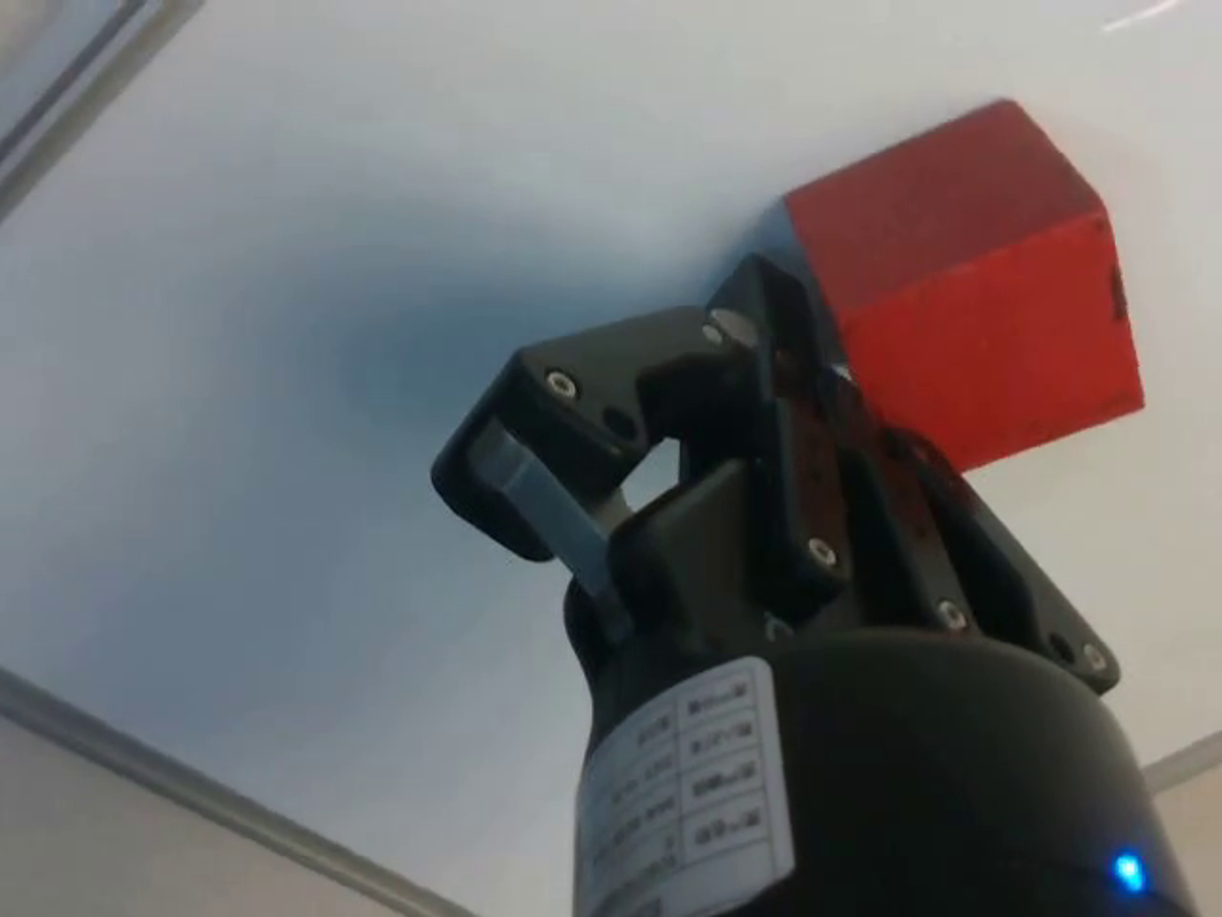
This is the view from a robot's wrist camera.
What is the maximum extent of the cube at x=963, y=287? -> That's around 0.067 m.
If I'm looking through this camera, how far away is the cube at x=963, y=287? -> The depth is 0.201 m.
